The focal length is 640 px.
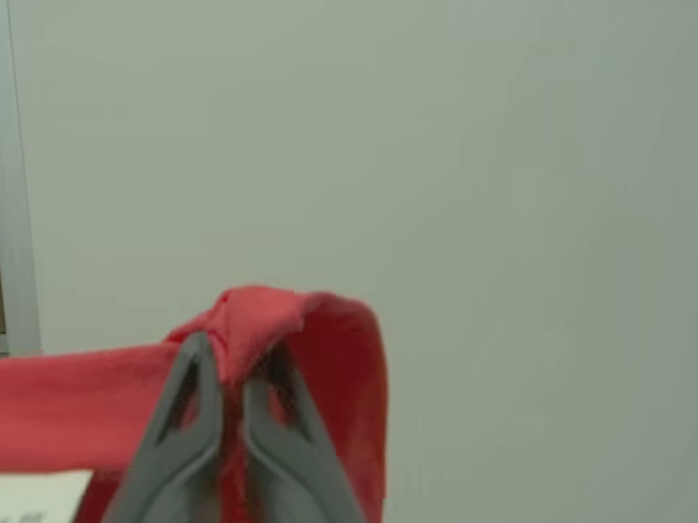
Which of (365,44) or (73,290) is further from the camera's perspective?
(365,44)

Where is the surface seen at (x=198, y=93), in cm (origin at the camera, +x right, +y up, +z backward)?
(-13.2, 14.9, -56.2)

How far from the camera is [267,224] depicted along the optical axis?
0.57 m

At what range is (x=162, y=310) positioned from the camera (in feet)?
1.79

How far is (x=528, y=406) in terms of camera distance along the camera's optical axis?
59.6 cm

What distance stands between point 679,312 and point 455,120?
255 millimetres

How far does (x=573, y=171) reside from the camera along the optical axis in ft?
2.01

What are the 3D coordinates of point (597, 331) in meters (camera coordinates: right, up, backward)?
(0.209, -0.062, -0.609)

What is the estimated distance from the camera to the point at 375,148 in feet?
1.92

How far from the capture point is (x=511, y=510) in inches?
23.11

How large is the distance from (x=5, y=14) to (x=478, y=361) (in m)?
0.52

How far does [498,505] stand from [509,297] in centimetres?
18.1

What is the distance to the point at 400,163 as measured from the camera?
0.59 metres

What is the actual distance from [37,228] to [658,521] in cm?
60.1

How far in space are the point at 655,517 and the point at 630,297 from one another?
192 mm

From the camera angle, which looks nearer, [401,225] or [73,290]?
[73,290]

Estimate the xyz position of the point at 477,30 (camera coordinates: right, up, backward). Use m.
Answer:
(0.107, 0.200, -0.605)

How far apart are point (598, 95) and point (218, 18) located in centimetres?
33.7

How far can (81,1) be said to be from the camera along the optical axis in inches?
21.60

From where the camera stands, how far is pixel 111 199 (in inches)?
21.44
